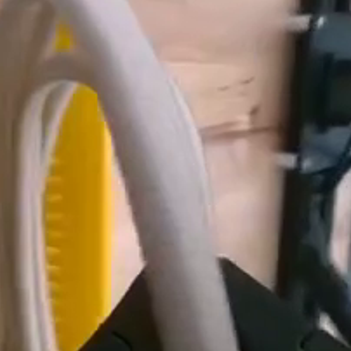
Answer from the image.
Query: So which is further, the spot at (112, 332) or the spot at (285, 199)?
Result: spot at (285, 199)
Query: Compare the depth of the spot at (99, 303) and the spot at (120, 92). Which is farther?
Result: spot at (99, 303)
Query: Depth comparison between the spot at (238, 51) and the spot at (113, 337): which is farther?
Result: spot at (238, 51)
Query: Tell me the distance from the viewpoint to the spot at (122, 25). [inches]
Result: 3.1
